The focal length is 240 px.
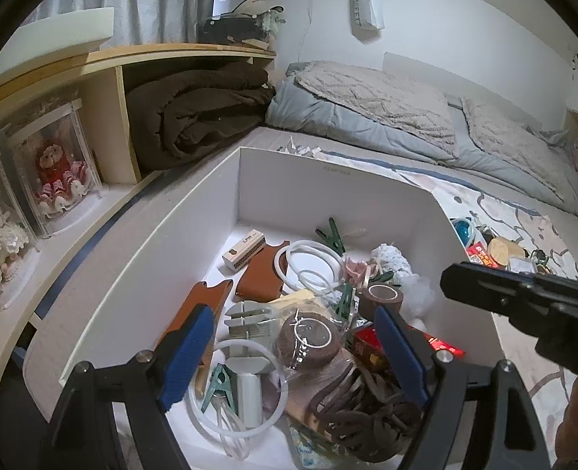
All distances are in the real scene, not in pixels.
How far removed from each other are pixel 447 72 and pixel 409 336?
4.631 feet

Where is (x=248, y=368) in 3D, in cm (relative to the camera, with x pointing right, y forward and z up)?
(-3.2, 16.9, -10.5)

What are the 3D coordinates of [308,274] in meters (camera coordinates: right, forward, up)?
(0.024, 0.293, -0.048)

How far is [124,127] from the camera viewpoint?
339 millimetres

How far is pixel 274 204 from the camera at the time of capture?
335 mm

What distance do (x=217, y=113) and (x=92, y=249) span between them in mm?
410

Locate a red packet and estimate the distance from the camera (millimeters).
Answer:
[369, 347], 174 millimeters

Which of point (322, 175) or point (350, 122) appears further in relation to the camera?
point (350, 122)

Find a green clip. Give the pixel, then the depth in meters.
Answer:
(332, 238), 0.329 meters

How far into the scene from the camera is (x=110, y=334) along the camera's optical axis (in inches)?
4.20

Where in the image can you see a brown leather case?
[261,278]

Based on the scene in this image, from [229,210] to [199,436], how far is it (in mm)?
263

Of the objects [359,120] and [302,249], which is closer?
[302,249]

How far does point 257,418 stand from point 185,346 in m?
0.118

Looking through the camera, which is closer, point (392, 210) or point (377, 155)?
point (392, 210)

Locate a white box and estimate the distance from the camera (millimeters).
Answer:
(144, 256), 143 millimeters

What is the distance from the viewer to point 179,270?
200 millimetres

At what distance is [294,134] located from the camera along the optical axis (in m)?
0.806

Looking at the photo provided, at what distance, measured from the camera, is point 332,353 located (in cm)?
15.8

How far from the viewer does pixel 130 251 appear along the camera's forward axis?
317 millimetres

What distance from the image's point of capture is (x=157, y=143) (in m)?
0.370
